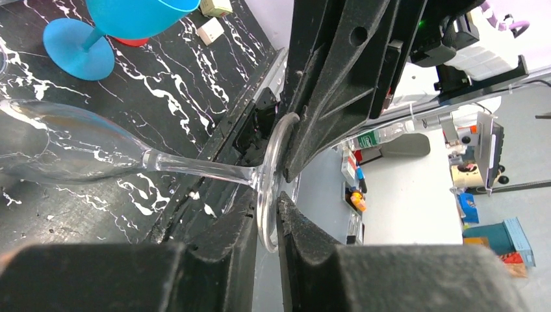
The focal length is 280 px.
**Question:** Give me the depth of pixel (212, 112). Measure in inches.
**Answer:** 19.2 in

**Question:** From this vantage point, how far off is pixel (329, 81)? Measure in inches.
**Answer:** 5.5 in

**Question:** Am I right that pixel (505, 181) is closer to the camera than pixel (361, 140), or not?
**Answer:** no

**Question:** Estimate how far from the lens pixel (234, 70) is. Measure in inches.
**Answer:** 22.2 in

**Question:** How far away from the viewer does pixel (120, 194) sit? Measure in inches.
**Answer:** 13.1 in

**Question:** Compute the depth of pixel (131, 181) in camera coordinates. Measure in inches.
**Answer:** 13.6 in

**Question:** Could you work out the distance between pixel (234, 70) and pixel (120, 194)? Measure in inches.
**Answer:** 13.2 in

